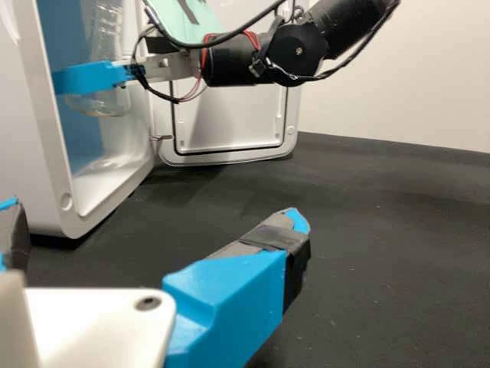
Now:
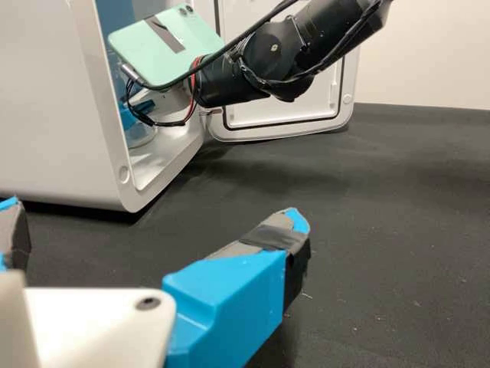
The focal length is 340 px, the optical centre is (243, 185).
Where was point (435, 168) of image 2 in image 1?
[363, 196]
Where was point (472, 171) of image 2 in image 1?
[394, 200]
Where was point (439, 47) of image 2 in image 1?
[372, 86]
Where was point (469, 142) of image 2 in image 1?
[395, 173]
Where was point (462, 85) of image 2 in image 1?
[391, 121]
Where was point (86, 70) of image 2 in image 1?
[30, 101]
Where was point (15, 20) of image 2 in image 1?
out of view
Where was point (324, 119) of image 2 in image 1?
[269, 147]
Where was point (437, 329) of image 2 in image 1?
[349, 345]
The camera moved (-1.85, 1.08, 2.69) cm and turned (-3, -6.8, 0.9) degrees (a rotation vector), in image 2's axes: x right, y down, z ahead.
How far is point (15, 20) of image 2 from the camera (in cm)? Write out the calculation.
Match in image 1: out of view, so can't triangulate
Estimated depth ~ 30.3 cm
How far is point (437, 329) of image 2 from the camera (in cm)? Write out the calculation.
Match in image 1: (349, 345)
Lens distortion: small
Corrected for the turn = (349, 345) rotated by (3, 6.8, -0.9) degrees = (395, 328)
Parallax in x = 395 - 437 = -42 px
Pixels from centre = 395 - 243 = 152 px
Depth = (focal length * move right - pixels from centre * move ahead) / parallax = (340 * (-1.85) - 152 * 2.69) / (-42) = (-629 - 408.88) / (-42) = -1037.88 / (-42) = 24.7 cm
